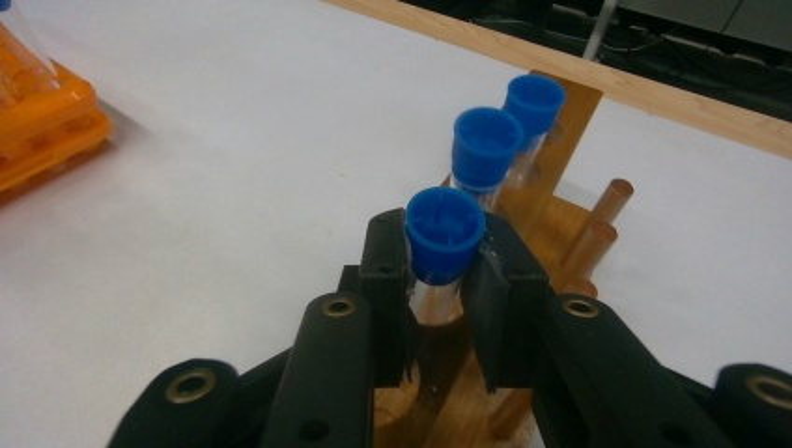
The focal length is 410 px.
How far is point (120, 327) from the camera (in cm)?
19.4
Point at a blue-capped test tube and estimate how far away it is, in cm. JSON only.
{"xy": [535, 96], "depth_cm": 11.8}
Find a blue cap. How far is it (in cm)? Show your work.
Pixel: (443, 211)
Edge pixels: (445, 187), (445, 282)
Size in the image = 282 - 187 = 95 px
Real size: about 2.1 cm
Distance from the camera = focal length * real size / size in the image = 410 * 2.1 / 95 = 9.1 cm
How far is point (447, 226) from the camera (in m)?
0.08
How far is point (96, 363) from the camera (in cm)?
18.2
